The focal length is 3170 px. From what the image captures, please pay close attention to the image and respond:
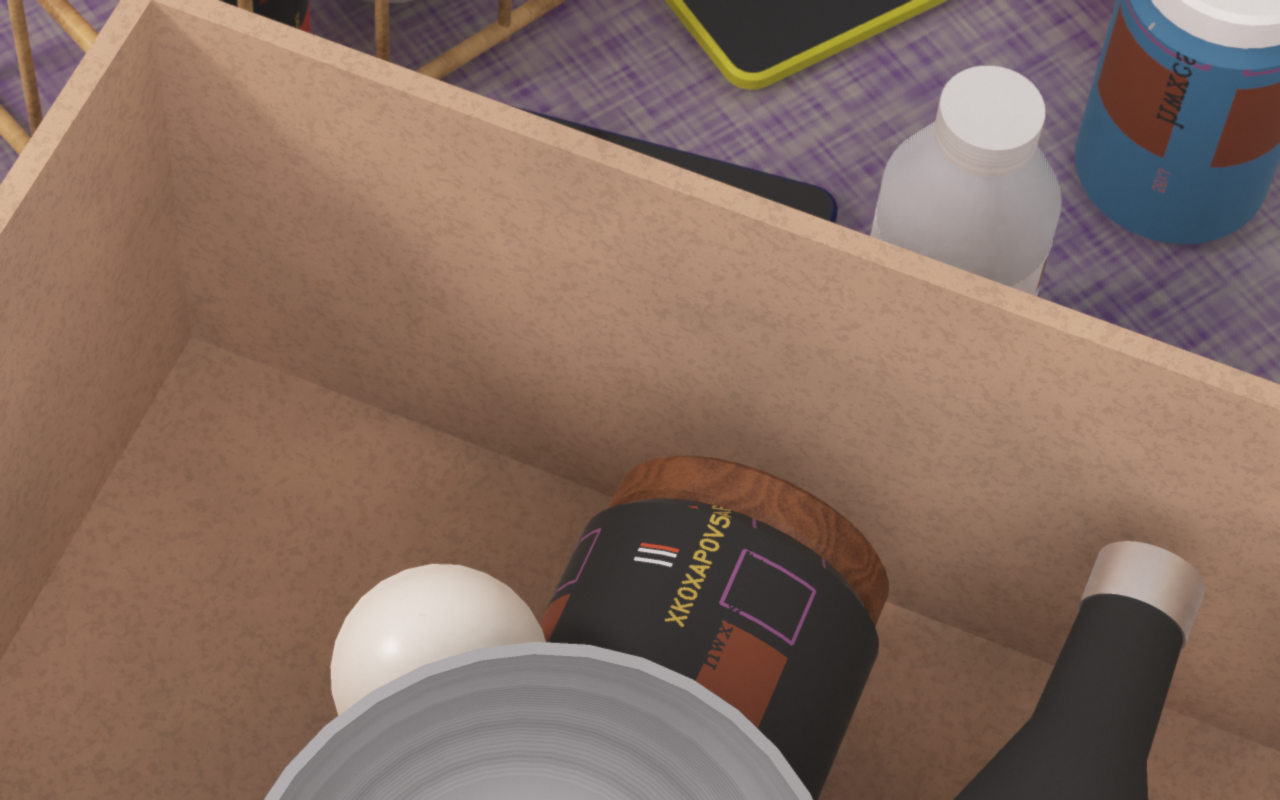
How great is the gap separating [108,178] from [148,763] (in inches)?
6.81

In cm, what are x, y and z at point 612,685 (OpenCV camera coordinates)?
(-0.7, 7.1, 78.7)

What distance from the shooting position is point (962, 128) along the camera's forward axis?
2.939 ft

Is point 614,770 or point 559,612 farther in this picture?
point 559,612

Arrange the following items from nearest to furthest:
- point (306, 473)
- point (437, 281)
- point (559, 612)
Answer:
point (559, 612), point (437, 281), point (306, 473)

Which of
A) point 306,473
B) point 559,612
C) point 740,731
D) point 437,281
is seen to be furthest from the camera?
point 306,473

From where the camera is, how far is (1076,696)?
82.0 centimetres

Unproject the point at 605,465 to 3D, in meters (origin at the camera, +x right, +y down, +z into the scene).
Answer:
(-0.011, 0.020, 0.966)

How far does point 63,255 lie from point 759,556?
20.7 cm

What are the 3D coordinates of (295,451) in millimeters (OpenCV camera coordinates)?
(-107, 16, 983)

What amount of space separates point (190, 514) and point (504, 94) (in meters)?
0.191

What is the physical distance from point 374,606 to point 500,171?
0.430 ft

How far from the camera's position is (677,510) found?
2.806 feet

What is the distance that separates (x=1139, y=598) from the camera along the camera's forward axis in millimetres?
835

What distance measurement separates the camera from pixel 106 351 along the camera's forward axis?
3.052 ft

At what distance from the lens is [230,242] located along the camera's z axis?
0.948 m

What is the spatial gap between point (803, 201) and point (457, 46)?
0.130 meters

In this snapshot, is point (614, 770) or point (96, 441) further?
point (96, 441)

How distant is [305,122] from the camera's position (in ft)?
2.888

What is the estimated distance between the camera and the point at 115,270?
0.913m

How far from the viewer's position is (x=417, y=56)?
3.514 feet

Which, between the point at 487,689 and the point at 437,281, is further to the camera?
the point at 437,281

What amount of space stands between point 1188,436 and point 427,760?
21.8 cm
